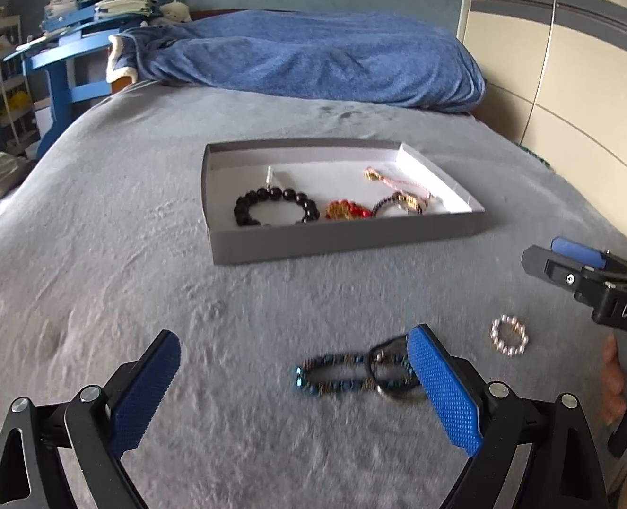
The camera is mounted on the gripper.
Looking at this photo, is the point at column 226, row 462 farther from the camera than the point at column 309, row 122?
No.
If I'm looking through this camera, how far away is the point at column 252, row 423 in m? A rough figure will do. Just the number.
0.14
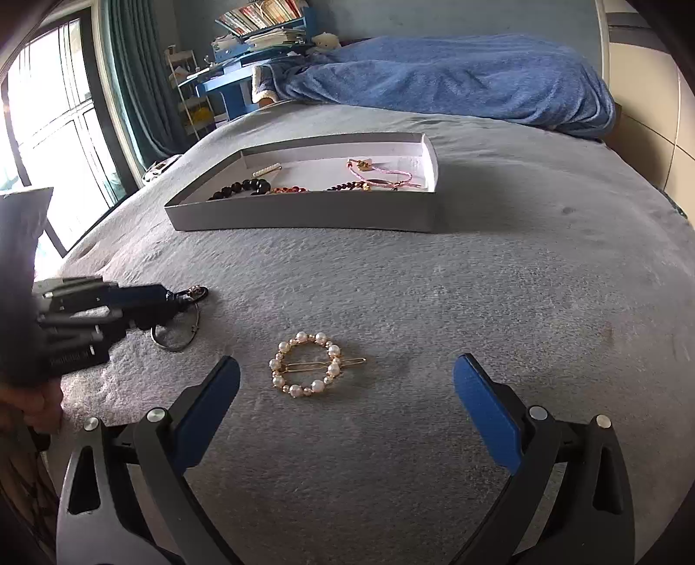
Looking at this photo, is the point at column 311, row 124 farther from the camera than the point at column 325, row 380?
Yes.
If I'm looking through this camera, how far away is the point at column 137, row 203 in m? A rough figure will do. Just the number.
0.38
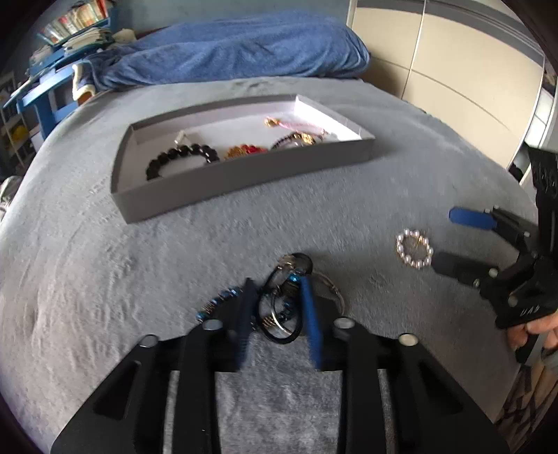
Looking at this photo, is the point at column 235, row 207 farther from the camera than the point at column 335, row 124?
No.
If I'm looking through this camera, how far away is the point at column 194, row 145 in m? A rough figure will do. Just the number.
0.23
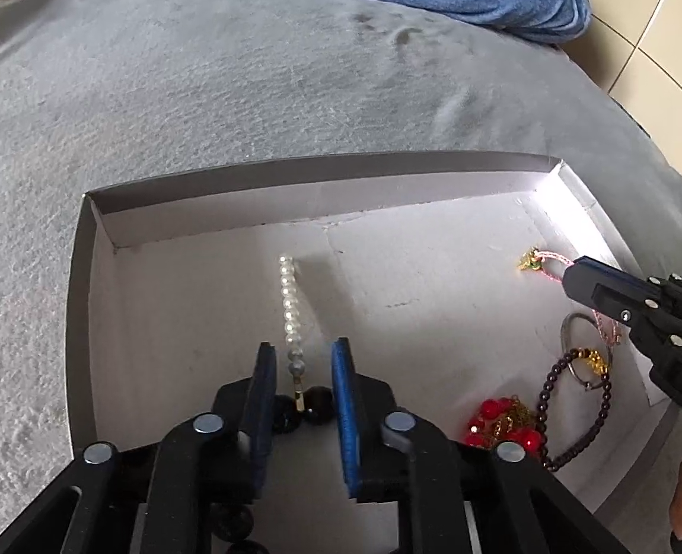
Looking at this photo, is the point at column 162, row 352 farther from the camera than the point at column 390, row 153?
No.
If I'm looking through this camera, how far away is the point at column 112, row 351 in m? A rough figure will do. Just the number.
0.11
